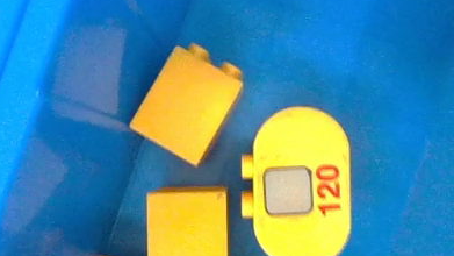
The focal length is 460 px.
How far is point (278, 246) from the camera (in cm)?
17.7
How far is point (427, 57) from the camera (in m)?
0.213
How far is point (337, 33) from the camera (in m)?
0.215
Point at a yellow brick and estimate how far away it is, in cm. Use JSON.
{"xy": [188, 102], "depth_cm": 18.2}
